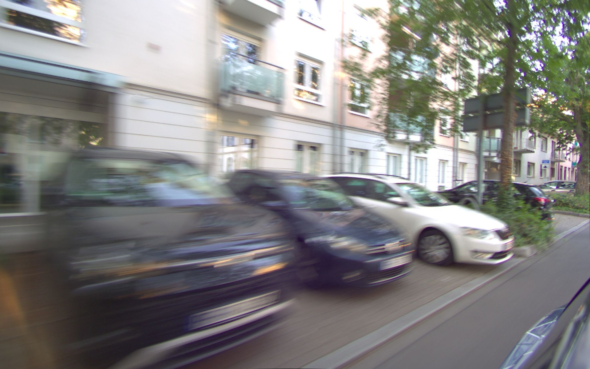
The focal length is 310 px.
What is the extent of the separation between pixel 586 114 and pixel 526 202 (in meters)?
12.2

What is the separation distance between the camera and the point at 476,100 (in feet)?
32.1

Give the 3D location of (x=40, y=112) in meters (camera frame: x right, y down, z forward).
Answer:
(-6.10, -1.61, 7.44)

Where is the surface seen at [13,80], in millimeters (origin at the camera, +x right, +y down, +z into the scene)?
(-5894, -2057, 6476)

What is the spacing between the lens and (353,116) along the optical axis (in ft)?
42.5

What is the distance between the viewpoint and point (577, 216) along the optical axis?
13261mm

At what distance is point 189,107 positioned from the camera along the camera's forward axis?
27.6 ft

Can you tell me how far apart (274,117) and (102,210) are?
8.29 metres

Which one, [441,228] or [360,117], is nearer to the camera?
[441,228]

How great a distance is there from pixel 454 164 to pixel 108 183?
20.2 meters

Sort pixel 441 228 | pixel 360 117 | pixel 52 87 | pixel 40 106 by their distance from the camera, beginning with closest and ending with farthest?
1. pixel 441 228
2. pixel 52 87
3. pixel 40 106
4. pixel 360 117

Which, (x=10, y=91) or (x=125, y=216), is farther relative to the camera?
(x=10, y=91)

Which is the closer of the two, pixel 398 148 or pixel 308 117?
pixel 308 117

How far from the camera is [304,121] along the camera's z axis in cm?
1114

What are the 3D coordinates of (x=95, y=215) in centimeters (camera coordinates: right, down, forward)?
(-144, 24, 224)

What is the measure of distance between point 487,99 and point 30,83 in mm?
12144

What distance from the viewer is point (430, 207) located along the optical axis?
5534 millimetres

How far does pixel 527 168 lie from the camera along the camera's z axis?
30.2m

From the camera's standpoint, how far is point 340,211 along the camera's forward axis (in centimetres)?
449

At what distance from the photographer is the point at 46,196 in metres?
2.70

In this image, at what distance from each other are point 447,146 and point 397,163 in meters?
5.14

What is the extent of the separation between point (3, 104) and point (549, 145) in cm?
4802

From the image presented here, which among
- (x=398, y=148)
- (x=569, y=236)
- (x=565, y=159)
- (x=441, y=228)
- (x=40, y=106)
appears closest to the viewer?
(x=441, y=228)
